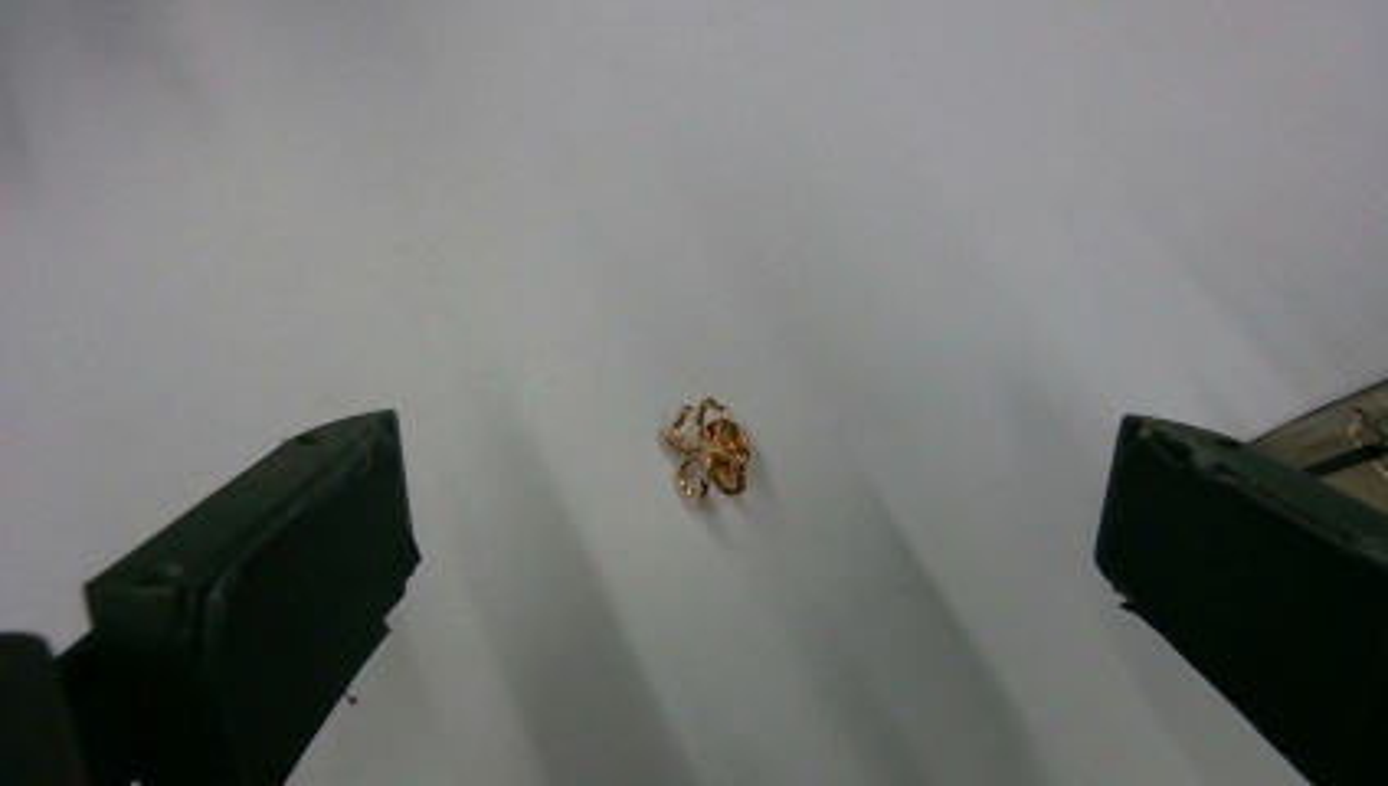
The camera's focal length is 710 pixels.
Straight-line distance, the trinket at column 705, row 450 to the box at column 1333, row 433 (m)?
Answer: Approx. 0.097m
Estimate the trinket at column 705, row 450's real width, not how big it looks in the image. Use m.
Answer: Approx. 0.012m
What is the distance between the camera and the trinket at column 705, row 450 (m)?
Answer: Approx. 0.129m
